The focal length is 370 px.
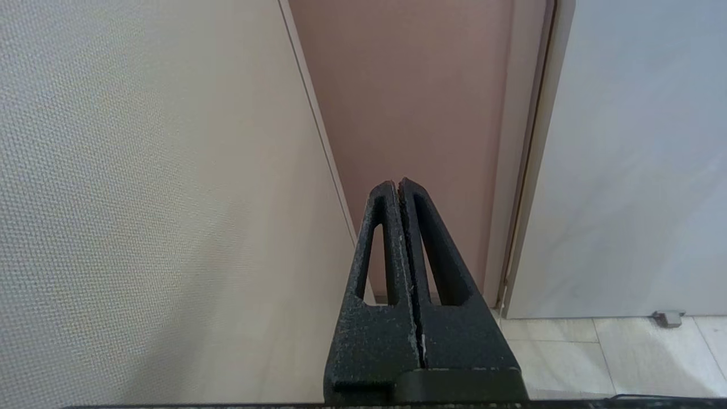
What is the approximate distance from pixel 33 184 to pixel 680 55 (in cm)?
54.7

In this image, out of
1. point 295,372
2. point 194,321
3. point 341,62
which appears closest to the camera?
point 194,321

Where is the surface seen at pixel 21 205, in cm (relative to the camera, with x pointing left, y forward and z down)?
(13.5, 14.4, -0.2)

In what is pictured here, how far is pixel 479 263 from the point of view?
2.488ft

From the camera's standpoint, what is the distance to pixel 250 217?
12.12 inches

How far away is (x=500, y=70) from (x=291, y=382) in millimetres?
451

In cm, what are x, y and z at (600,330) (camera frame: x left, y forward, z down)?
(-49.5, 75.4, 25.1)

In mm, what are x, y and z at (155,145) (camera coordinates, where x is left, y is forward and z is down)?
(120, 211, -38)

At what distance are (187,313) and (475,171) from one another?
0.49m

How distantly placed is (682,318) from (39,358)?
39.17 inches

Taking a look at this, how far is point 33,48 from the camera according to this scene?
0.15 meters

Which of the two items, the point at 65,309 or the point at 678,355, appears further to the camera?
the point at 678,355

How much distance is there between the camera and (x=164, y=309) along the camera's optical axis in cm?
21.3

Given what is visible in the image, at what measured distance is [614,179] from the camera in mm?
500

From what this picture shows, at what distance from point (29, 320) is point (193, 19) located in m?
0.20

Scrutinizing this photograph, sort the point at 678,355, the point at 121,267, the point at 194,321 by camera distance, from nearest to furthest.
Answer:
the point at 121,267
the point at 194,321
the point at 678,355

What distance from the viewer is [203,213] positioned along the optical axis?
9.87 inches

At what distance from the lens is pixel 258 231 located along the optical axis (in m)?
0.32

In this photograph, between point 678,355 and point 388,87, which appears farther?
point 678,355

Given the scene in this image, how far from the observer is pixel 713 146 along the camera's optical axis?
45.2cm

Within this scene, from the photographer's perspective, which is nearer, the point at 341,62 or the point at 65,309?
the point at 65,309

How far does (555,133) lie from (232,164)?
1.283ft

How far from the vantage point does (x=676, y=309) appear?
0.72m
